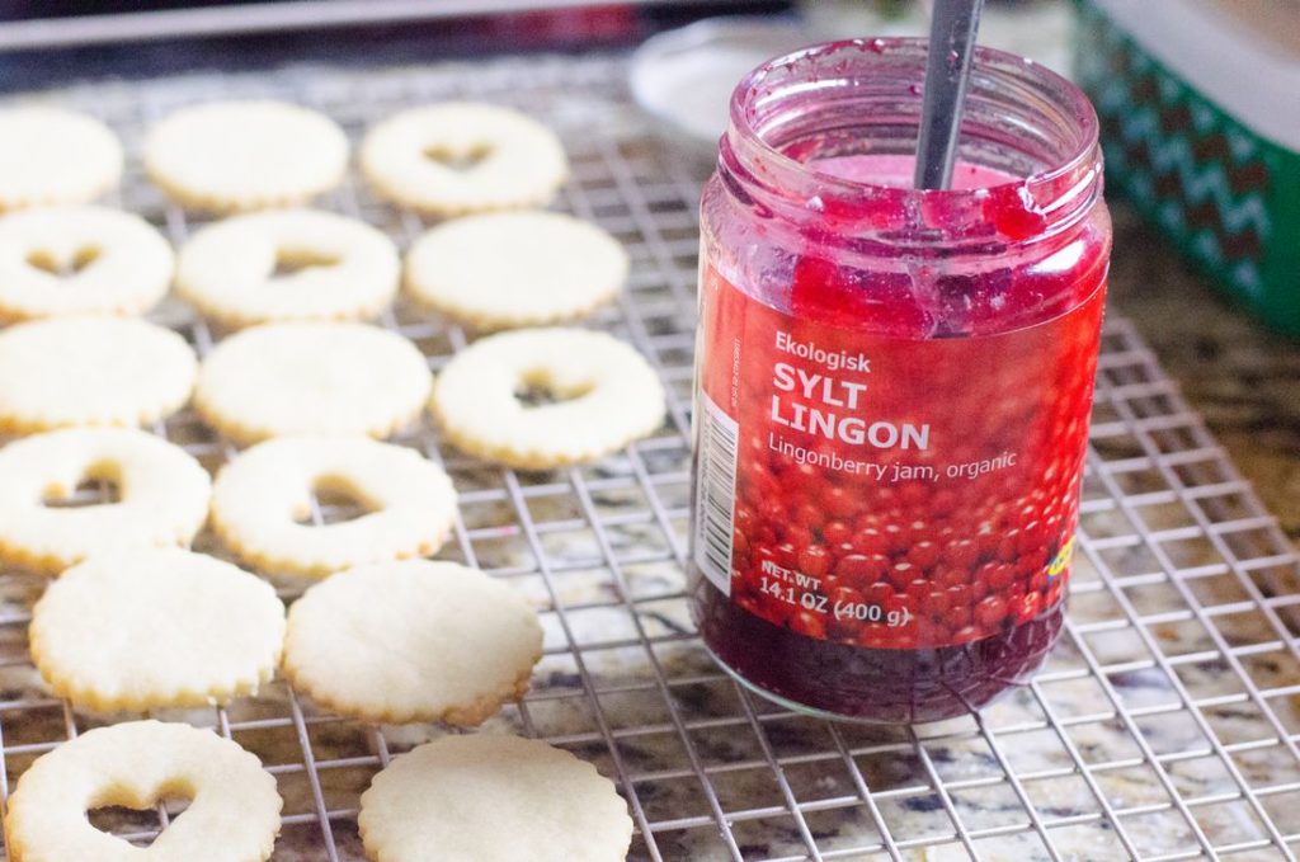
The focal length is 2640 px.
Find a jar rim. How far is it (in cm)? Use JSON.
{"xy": [918, 50], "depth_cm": 48.9}
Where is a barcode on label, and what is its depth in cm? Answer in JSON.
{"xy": [715, 491], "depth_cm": 49.0}
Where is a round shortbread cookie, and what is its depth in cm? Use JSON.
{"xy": [411, 644], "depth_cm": 50.7}
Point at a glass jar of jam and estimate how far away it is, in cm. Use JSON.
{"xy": [894, 382], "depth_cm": 45.4}
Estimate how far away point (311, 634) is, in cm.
50.9
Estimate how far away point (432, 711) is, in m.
0.494
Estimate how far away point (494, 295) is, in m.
0.622
